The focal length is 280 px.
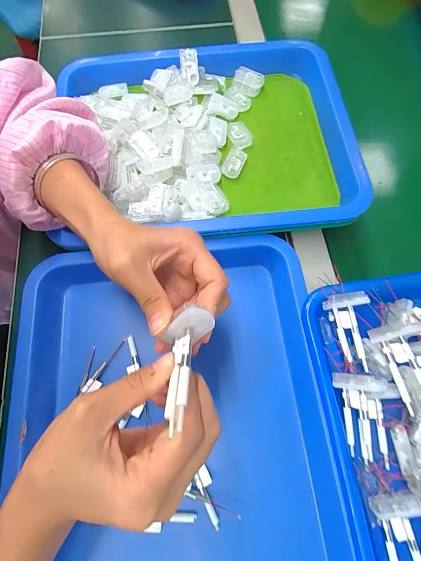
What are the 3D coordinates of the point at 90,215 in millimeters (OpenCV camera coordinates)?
(-92, -50, 217)

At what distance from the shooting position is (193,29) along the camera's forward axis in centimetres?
44.8

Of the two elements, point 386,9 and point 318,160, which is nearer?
point 318,160

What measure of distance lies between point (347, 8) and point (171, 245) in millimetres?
753

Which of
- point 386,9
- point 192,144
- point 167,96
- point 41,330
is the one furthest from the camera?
point 386,9

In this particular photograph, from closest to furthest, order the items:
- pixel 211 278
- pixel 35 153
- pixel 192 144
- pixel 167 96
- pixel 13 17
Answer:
pixel 211 278 < pixel 35 153 < pixel 192 144 < pixel 167 96 < pixel 13 17

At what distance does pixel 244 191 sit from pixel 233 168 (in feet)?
0.095

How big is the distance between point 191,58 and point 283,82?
124 millimetres

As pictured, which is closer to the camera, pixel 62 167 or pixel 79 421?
pixel 79 421

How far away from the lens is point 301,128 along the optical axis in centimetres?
34.8

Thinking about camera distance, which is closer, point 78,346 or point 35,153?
point 35,153

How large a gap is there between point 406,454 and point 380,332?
0.301 feet

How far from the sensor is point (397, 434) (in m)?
0.221

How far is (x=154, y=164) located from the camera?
0.305m

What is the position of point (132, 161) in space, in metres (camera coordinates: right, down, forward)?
(-0.086, -0.132, 0.314)

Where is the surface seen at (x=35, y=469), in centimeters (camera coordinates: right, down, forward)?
(-8.8, 9.5, 14.3)

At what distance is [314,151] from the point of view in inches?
13.14

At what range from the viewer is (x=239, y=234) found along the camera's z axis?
11.17 inches

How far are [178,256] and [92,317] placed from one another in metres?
0.156

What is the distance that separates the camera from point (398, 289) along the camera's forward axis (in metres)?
0.254

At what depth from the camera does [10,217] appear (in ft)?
0.975

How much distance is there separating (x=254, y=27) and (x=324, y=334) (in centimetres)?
54.4

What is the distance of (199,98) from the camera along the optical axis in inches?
14.07
